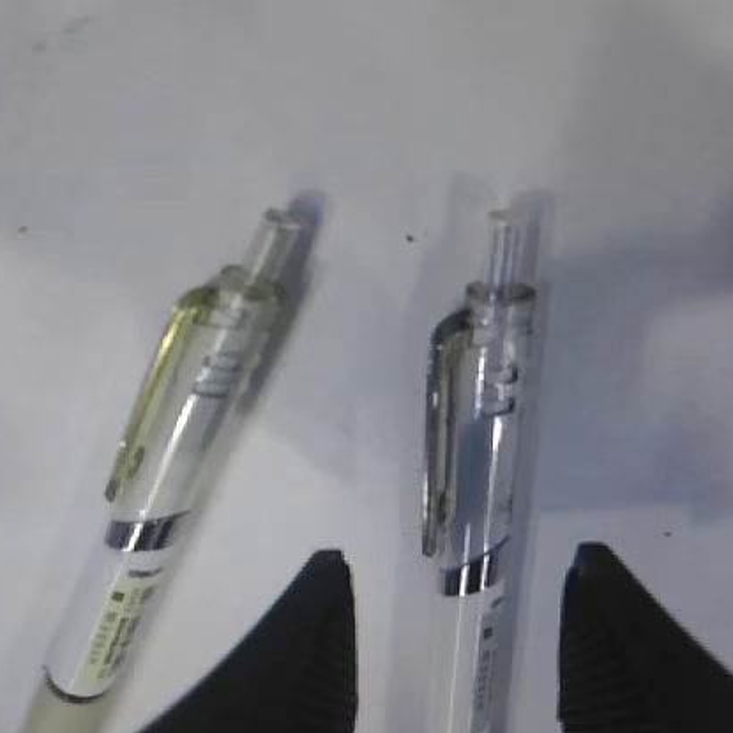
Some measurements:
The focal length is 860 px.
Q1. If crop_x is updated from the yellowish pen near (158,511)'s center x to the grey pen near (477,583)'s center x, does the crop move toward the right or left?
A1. right

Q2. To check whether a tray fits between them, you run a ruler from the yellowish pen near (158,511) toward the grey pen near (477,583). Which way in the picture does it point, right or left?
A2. right

